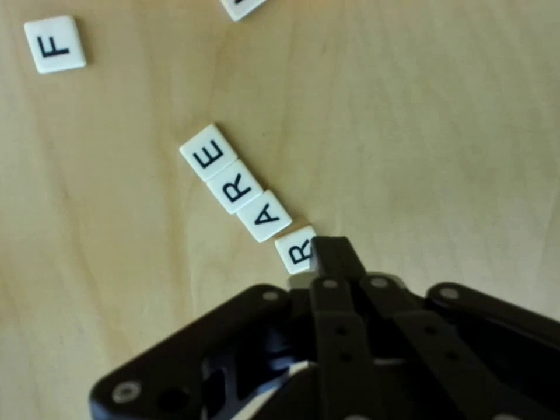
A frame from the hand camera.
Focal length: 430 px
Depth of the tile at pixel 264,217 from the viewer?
Roughly 18.8 cm.
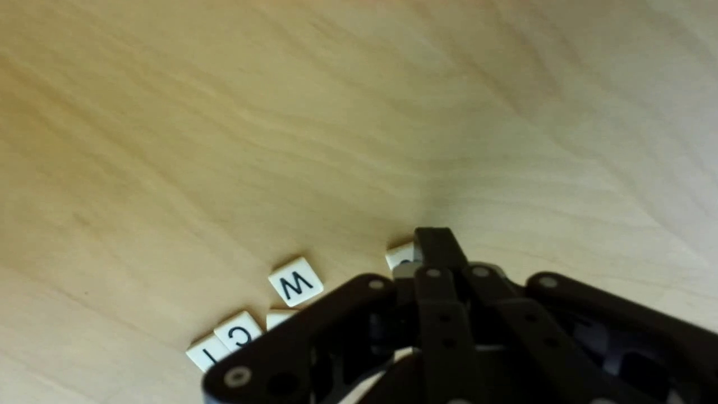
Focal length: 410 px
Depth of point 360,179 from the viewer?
Roughly 16.9 cm.
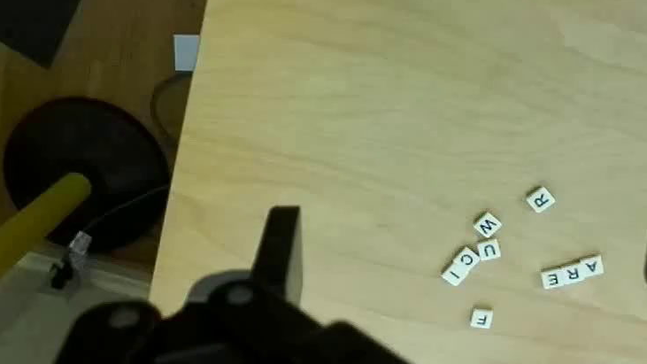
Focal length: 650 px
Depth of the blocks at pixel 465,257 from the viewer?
Roughly 60.4 cm.
